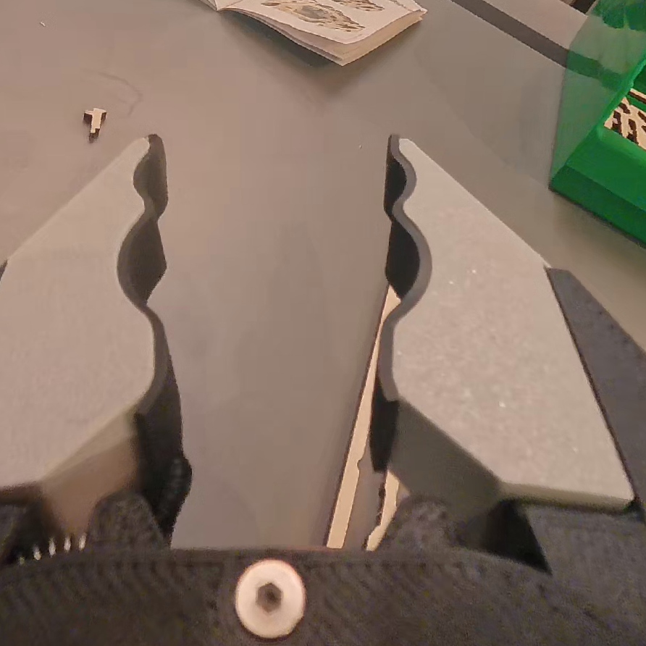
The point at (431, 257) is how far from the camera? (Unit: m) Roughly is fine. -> 0.10 m
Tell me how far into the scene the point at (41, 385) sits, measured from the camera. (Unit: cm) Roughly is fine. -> 7 cm
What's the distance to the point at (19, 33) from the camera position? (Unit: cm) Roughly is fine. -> 24 cm
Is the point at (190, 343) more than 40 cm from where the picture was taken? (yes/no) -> no
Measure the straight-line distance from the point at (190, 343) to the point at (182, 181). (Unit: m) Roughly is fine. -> 0.08 m
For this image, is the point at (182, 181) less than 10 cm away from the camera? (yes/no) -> no
